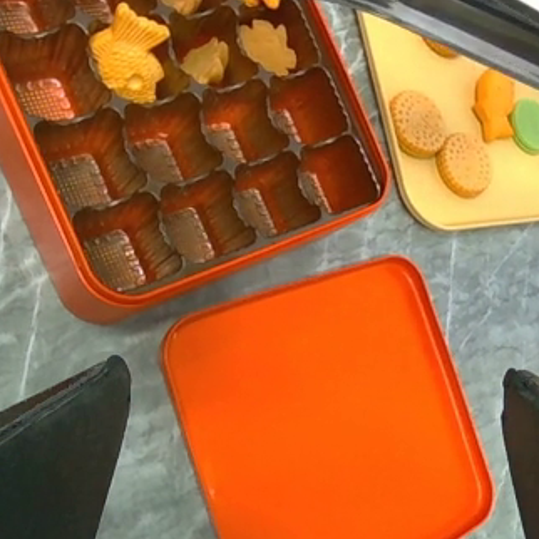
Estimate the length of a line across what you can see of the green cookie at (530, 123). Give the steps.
Actual size: about 4.6 cm
Opposite edges: (525, 99), (538, 153)
Size in the image = sqrt((538 - 525)^2 + (153 - 99)^2) = 56 px
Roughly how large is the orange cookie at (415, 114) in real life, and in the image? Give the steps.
Actual size: about 4.9 cm
Opposite edges: (408, 91), (429, 156)
Size in the image = sqrt((429 - 408)^2 + (156 - 91)^2) = 68 px
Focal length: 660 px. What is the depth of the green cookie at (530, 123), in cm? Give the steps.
Distance = focal length * actual size / size in the image = 660 * 4.6 / 56 = 54.2 cm
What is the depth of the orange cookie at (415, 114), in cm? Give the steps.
Distance = focal length * actual size / size in the image = 660 * 4.9 / 68 = 47.6 cm
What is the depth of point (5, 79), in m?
0.28
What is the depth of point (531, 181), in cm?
53.2
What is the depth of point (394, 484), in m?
0.41
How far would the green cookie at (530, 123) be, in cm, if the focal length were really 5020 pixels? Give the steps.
Distance = focal length * actual size / size in the image = 5020 * 4.6 / 56 = 412.4 cm
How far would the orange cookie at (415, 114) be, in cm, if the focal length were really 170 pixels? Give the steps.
Distance = focal length * actual size / size in the image = 170 * 4.9 / 68 = 12.3 cm
